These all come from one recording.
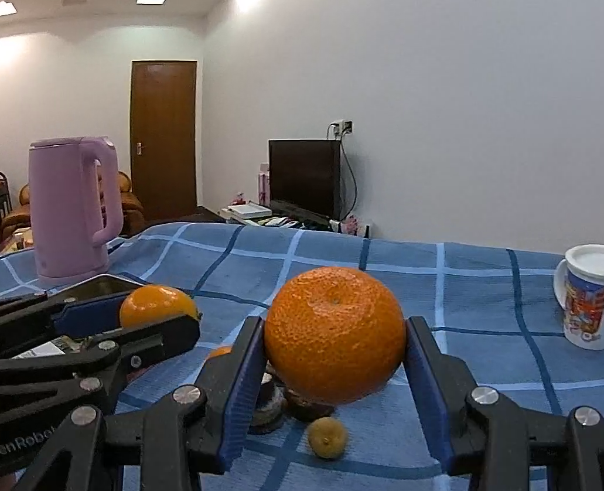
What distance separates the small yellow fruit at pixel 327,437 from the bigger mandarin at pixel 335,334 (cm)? 14.6
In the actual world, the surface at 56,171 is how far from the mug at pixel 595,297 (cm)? 70.9
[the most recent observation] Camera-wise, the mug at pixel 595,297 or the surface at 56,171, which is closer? mug at pixel 595,297
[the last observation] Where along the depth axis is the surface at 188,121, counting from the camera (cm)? 425.5
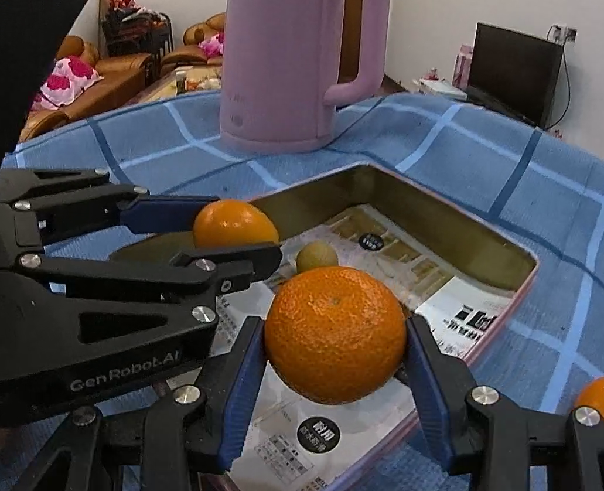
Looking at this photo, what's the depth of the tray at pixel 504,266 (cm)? 20.1
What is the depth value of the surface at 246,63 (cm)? 33.1
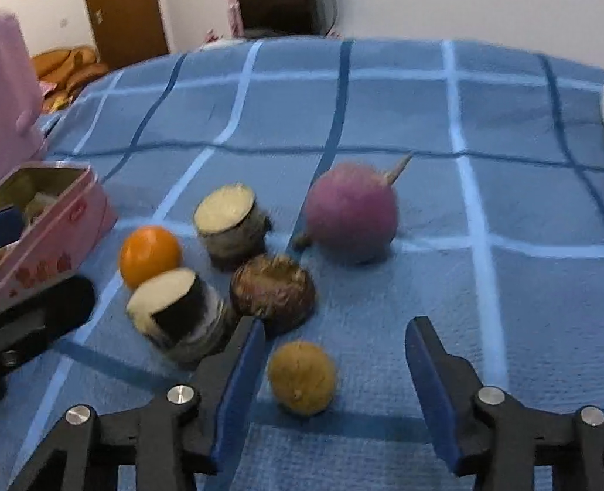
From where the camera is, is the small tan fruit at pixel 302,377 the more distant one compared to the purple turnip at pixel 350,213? no
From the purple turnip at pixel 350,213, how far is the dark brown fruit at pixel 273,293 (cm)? 5.0
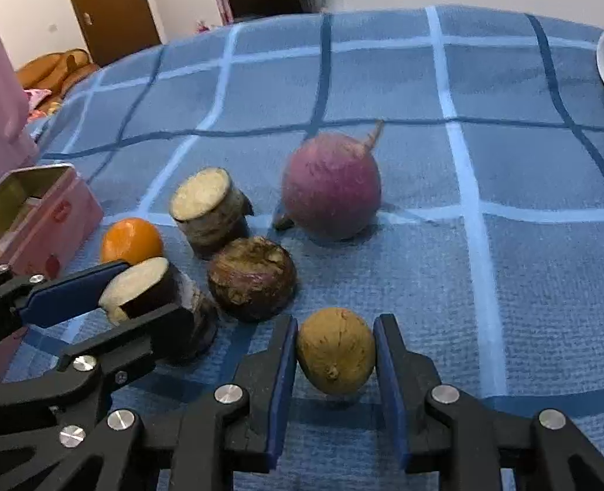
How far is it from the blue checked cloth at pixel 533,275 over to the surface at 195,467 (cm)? 15.0
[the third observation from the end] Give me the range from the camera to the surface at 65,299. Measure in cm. 8.1
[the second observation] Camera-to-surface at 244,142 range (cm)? 37.3
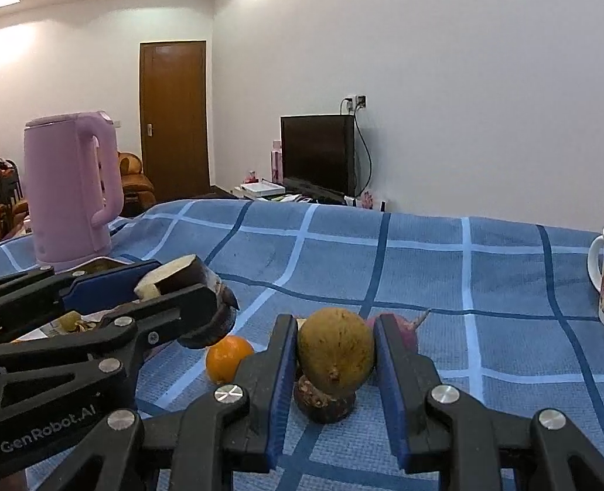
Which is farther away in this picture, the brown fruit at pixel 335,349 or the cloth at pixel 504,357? cloth
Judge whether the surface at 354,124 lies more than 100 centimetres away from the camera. yes
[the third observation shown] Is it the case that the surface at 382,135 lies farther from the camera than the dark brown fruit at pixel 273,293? yes
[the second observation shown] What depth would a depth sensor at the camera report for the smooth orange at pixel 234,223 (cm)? 16.3
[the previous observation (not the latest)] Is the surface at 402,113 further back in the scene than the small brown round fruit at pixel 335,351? yes
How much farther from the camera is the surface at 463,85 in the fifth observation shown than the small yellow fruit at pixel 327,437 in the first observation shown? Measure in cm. 105.7
